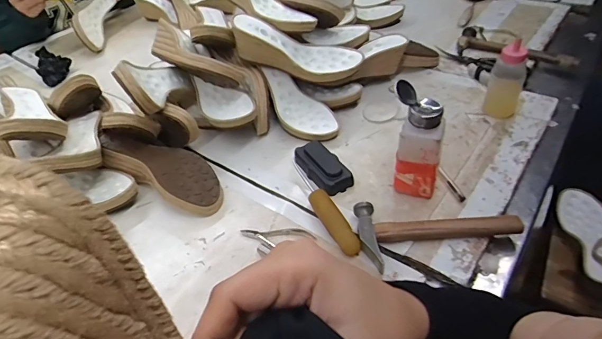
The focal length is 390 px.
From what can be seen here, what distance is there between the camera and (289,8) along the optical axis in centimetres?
71.3

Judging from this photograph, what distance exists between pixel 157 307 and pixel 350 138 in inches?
21.29

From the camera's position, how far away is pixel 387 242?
0.49 m

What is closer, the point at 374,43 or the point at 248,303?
the point at 248,303

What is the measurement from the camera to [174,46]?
2.144ft

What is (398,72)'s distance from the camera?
2.549 ft

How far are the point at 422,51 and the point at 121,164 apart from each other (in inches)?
24.02

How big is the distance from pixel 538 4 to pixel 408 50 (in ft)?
1.52

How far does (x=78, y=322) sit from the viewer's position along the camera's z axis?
11.3 cm

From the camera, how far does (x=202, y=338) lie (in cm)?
16.5

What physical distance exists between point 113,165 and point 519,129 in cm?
64.8

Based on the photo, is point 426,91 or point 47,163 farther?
point 426,91

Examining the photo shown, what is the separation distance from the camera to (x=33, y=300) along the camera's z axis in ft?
0.33

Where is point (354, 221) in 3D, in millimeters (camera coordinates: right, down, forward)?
(72, 71, 522)

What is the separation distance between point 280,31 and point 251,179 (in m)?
0.27

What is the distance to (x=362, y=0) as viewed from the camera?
1.01 metres

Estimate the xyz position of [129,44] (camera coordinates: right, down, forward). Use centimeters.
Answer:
(-46.7, -34.0, 105.3)

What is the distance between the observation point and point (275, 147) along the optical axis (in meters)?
0.66

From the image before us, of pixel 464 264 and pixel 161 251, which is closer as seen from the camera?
pixel 464 264

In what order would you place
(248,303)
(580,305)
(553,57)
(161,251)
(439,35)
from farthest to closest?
(439,35) → (553,57) → (580,305) → (161,251) → (248,303)

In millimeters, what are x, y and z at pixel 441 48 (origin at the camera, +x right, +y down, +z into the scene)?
(311, -266, 850)

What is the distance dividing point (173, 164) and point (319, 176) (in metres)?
0.22

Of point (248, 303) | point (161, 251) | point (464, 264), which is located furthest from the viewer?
point (161, 251)
